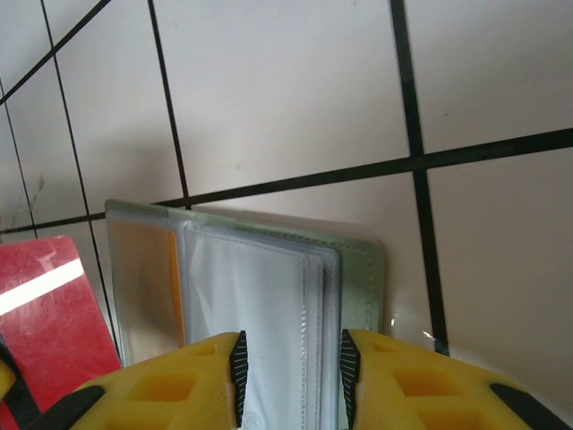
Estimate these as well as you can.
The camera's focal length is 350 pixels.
Q: Determine the axial distance between the fingertips and the red VIP card at (56, 339). Measure in cm.
A: 2.3 cm
Q: Determine if the red VIP card at (56, 339) is positioned left of the end effector. Return a boolean.
A: true
